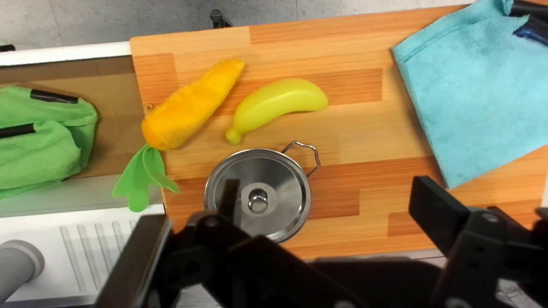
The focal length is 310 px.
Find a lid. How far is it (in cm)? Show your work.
Pixel: (276, 188)
Opposite edges: (217, 165), (307, 217)
Span in the image = sqrt((307 - 217)**2 + (217 - 165)**2) = 104 px
Actual span ~ 9.8 cm
Depth = focal length * actual span / span in the image = 310 * 9.8 / 104 = 29.2 cm
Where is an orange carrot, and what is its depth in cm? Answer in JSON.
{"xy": [193, 105], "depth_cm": 26.5}
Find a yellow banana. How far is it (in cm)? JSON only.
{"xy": [278, 102], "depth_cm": 27.3}
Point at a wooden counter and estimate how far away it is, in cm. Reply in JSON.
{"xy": [373, 135], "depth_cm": 30.6}
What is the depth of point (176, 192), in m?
0.293
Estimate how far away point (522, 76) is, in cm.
26.8
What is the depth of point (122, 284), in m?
0.084
